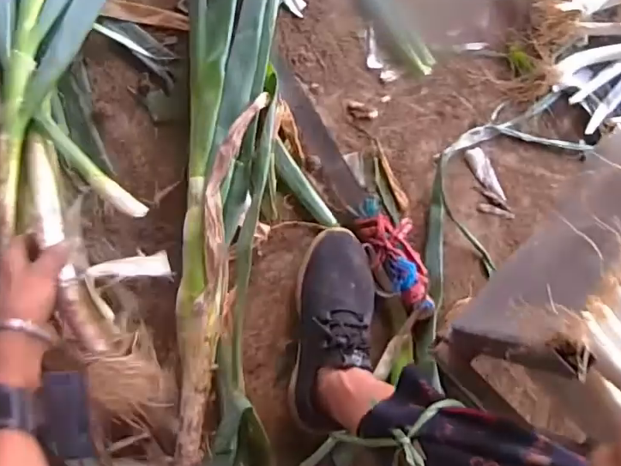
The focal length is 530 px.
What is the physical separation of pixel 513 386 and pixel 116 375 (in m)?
0.524

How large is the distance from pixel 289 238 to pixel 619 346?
15.72 inches

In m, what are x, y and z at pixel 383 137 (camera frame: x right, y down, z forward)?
(0.094, -0.124, 0.672)

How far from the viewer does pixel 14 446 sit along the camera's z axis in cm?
32.3

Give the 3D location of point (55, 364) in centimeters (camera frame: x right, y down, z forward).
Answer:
(-23.1, 12.9, 43.4)

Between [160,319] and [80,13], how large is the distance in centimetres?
35.1

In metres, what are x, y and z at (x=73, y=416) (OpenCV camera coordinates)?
(-0.181, 0.149, 0.362)

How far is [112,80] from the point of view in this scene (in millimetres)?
614

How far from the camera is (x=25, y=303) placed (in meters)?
0.385

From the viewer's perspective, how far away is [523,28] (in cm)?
69.9

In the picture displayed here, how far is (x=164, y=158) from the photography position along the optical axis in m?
0.619

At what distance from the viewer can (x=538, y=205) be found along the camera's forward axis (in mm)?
719

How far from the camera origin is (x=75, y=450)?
0.359 metres

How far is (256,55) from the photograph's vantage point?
609 mm

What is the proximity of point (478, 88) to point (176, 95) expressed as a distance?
416mm

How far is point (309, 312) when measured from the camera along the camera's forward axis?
1.940 feet
